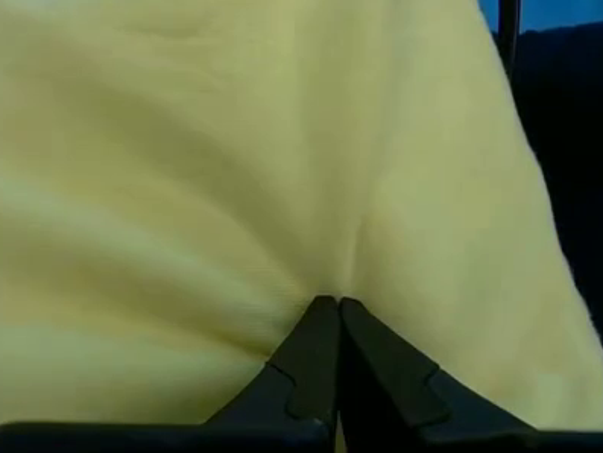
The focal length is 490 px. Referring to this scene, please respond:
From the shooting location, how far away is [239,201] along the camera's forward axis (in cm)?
10.7

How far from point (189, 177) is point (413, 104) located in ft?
0.211

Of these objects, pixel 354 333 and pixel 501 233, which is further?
pixel 501 233

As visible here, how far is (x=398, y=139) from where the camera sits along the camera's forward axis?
0.127 m

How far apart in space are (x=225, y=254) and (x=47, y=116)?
4.5 cm

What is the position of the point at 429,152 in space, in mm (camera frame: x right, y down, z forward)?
(33, -19, 130)

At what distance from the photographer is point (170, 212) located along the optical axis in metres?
0.102

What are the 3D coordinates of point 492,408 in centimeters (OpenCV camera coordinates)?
(2.4, 2.3, 6.2)

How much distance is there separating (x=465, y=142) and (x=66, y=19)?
102 mm

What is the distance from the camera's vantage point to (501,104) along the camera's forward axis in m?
0.145

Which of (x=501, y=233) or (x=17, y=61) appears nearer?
(x=17, y=61)

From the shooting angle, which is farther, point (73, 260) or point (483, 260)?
point (483, 260)

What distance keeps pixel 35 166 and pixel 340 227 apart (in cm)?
6.5

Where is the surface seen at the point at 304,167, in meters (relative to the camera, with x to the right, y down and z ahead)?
(0.001, -0.013, 0.114)

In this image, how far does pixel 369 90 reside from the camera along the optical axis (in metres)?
0.126

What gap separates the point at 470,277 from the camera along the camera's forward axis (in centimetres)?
12.5

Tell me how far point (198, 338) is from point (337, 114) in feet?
0.205

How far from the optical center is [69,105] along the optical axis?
96 mm

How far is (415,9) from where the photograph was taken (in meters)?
0.139

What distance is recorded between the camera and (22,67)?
0.306ft

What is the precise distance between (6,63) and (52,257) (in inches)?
1.55
